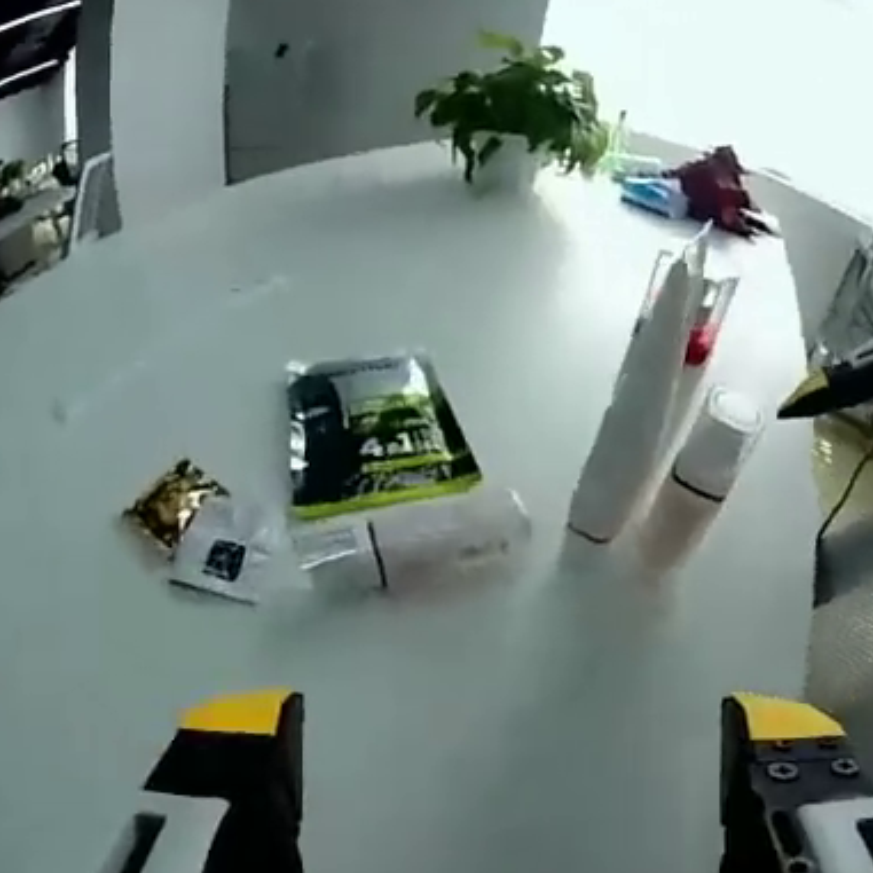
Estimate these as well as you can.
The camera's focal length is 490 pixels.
To fit around the slim white bottle located at x=622, y=461, the fingers should spread 24 mm.
